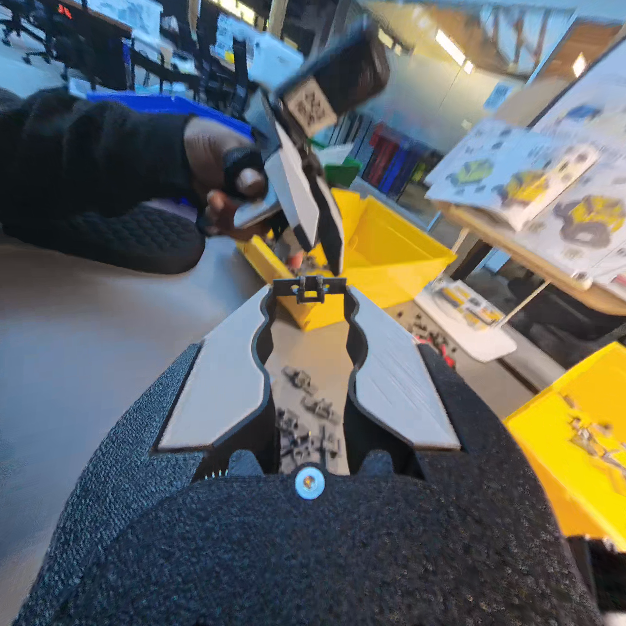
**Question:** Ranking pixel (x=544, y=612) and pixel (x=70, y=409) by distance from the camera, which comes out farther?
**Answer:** pixel (x=70, y=409)

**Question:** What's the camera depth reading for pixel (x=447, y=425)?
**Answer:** 6.7cm

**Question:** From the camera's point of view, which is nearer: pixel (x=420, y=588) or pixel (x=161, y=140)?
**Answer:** pixel (x=420, y=588)

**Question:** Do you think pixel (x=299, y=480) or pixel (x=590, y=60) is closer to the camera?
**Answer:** pixel (x=299, y=480)

